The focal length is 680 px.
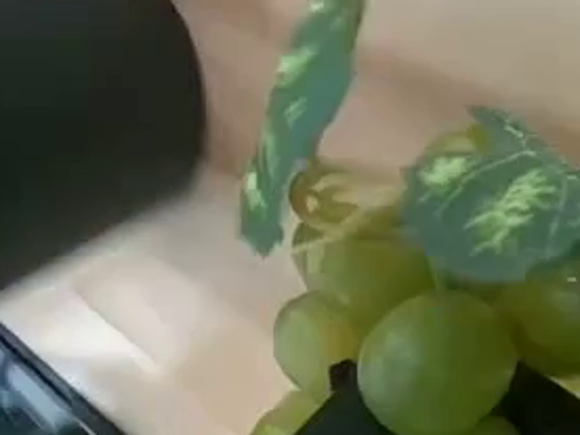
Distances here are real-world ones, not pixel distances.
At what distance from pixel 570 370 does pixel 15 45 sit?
0.14 metres

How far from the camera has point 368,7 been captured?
163 mm

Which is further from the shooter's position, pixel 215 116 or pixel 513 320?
pixel 215 116

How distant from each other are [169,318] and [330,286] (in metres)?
0.17

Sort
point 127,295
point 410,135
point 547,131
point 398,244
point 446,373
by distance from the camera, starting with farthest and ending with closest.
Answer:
1. point 127,295
2. point 410,135
3. point 547,131
4. point 398,244
5. point 446,373

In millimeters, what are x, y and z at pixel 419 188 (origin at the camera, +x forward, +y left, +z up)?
(99, -19, 4)

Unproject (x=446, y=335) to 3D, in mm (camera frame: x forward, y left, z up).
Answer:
(80, -19, -14)

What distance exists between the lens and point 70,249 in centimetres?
19.7

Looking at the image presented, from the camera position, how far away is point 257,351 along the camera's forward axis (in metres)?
0.23

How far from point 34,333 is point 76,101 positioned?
0.21 m

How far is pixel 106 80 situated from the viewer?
0.19 meters

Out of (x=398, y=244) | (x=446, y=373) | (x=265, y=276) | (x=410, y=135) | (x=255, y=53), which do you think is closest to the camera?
(x=446, y=373)

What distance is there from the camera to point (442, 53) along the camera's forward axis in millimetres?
153

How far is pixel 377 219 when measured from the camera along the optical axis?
4.03 inches

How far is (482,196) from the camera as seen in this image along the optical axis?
93mm

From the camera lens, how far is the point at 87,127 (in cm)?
18.3

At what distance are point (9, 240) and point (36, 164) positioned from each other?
19 millimetres

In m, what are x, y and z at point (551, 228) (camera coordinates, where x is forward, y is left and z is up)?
(0.086, -0.035, -0.001)

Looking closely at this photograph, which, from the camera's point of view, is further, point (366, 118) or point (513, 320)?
point (366, 118)

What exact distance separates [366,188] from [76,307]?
0.780 feet

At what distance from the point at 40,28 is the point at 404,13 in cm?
8.9

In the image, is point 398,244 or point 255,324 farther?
point 255,324

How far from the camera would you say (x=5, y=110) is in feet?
0.54
